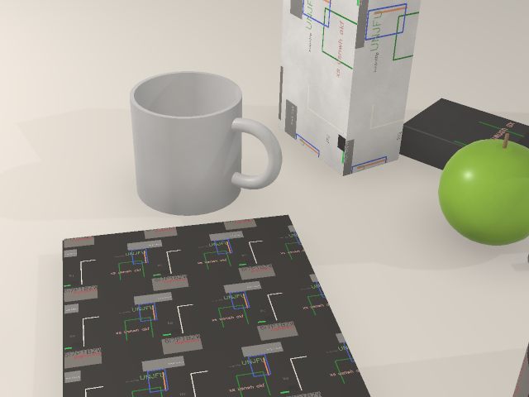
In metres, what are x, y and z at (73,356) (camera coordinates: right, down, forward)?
(-0.102, 0.085, 0.399)

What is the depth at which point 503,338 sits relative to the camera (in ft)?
1.434

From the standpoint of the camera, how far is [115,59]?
30.59 inches

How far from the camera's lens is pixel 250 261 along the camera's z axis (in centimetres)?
47.2

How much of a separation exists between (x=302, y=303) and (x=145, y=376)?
104 mm

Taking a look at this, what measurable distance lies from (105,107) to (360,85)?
25.3 cm

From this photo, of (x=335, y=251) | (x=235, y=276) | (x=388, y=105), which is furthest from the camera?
(x=388, y=105)

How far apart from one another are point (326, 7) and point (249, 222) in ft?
0.561

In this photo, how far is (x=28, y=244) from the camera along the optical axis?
503mm

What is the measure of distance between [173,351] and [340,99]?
0.248 meters

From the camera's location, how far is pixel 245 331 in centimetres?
41.9

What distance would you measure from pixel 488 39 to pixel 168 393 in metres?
0.632

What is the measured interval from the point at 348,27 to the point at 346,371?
25.3 cm

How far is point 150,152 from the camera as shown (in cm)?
51.6

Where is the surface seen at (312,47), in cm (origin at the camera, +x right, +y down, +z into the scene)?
(3.7, -11.7, 57.7)

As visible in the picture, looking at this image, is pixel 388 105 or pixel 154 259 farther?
pixel 388 105

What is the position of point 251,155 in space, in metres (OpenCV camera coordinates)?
(-0.011, -0.035, 0.612)

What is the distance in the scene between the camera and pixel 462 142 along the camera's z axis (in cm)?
58.3

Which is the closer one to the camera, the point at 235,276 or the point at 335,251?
the point at 235,276

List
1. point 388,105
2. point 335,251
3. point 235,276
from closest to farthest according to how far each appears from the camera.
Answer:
point 235,276 → point 335,251 → point 388,105

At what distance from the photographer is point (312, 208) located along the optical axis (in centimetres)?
54.9

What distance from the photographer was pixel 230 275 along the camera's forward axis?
46.0 centimetres
